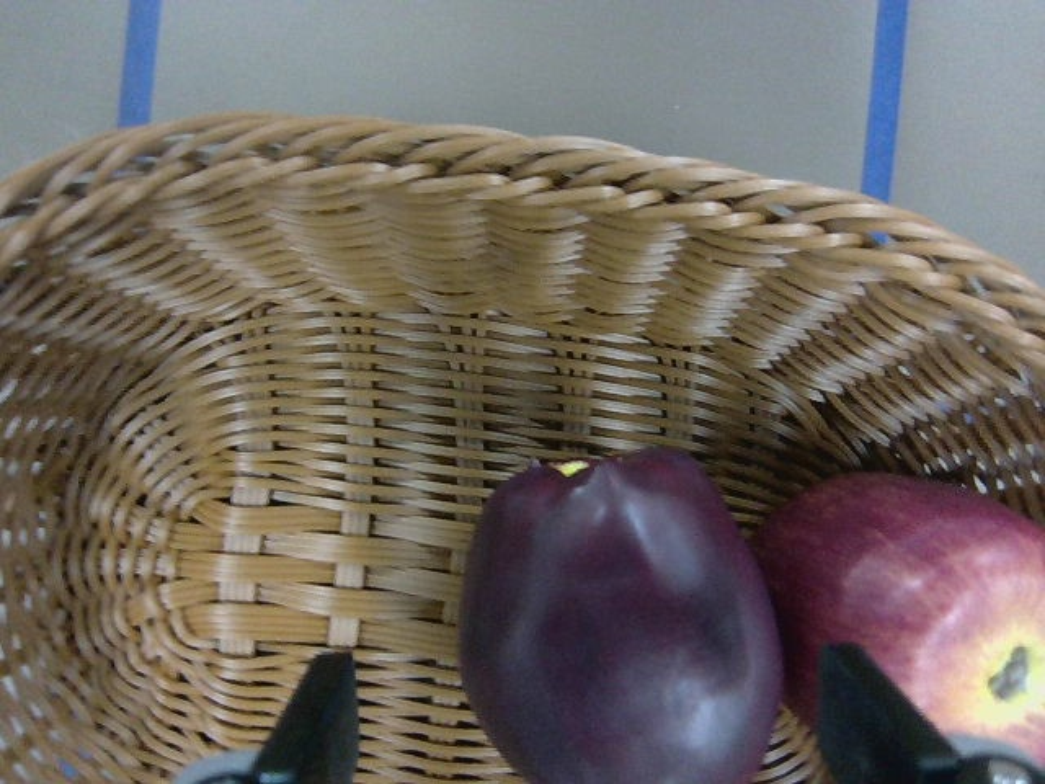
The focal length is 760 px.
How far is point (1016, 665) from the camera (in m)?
0.165
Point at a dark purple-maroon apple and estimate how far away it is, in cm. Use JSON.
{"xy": [622, 645], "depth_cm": 16.0}
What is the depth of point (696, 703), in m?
0.158
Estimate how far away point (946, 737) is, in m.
0.112
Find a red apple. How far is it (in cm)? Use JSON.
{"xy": [916, 570], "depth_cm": 17.2}
